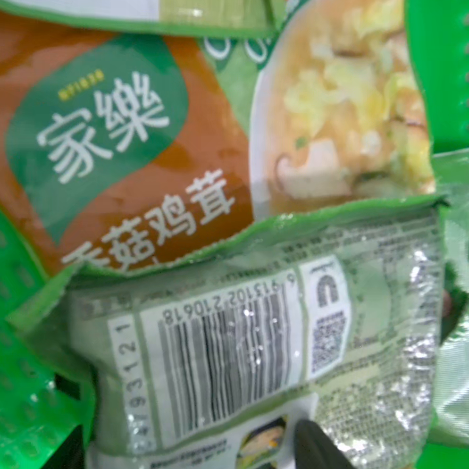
Q1. From the wrist camera view, how far is the orange packet @ 92,133 from the fingertips?
A1. 0.084m

Q2. Estimate how far the silvery-green packet @ 239,352 sits to the left or right of the gripper tips.
A2. right 0.010m

Q3. How far is the silvery-green packet @ 239,352 displaced vertically from the end effector's aim, in the end effector frame?
A3. up 0.038m

Q4. What distance is the silvery-green packet @ 239,352 from the camera at?
A4. 0.072m

